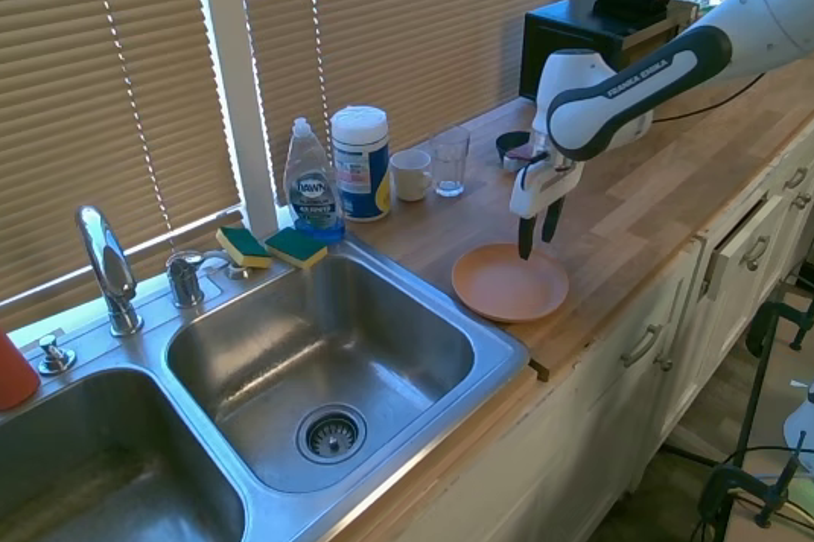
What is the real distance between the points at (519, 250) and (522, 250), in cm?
0.6
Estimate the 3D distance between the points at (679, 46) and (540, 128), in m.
0.271
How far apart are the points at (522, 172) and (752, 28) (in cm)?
35.9
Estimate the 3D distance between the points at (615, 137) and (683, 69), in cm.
13.5
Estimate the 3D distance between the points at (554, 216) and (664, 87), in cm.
38.6
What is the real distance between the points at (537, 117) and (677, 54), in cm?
27.1
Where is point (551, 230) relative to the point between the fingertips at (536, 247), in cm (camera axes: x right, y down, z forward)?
3.1, -2.8, 1.7
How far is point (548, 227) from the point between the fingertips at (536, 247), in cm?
4.7
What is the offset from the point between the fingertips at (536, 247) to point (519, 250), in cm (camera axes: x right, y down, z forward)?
-3.6, 0.1, -3.6
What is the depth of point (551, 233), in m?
1.094
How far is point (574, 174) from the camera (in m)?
1.059
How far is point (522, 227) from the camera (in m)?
1.012
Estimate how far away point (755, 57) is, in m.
0.705
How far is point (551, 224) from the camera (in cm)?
108.9
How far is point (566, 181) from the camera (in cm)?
104.1
